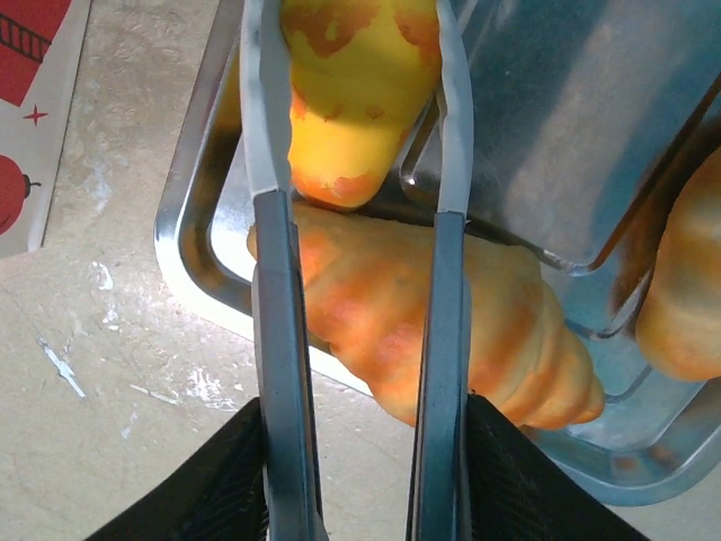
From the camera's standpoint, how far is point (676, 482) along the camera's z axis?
0.193m

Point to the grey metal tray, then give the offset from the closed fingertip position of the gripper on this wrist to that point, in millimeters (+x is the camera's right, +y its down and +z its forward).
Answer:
[187, 265], offset (-77, -34, 98)

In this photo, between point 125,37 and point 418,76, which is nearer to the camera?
point 418,76

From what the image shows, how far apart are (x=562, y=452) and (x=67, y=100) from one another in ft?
0.872

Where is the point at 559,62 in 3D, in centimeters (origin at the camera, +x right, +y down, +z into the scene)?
(7.2, -7.5, 15.9)

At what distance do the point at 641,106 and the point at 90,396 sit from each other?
286 mm

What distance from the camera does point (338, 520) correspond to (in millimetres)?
234

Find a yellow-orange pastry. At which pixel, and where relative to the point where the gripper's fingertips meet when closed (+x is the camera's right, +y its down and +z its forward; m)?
(361,90), offset (-0.001, -0.087, 0.041)

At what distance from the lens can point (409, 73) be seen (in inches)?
5.33

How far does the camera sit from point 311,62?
133 mm

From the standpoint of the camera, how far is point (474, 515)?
3.26 inches

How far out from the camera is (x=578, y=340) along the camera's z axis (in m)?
0.161

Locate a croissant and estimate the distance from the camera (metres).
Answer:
[505, 329], 0.135 metres

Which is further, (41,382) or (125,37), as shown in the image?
(41,382)

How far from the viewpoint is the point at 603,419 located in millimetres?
198

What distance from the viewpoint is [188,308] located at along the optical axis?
0.659 feet

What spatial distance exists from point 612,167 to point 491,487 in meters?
0.140

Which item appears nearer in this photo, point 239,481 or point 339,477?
point 239,481

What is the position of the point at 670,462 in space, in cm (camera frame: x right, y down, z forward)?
(13.7, 8.6, 19.3)

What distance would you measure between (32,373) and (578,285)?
27.5 cm
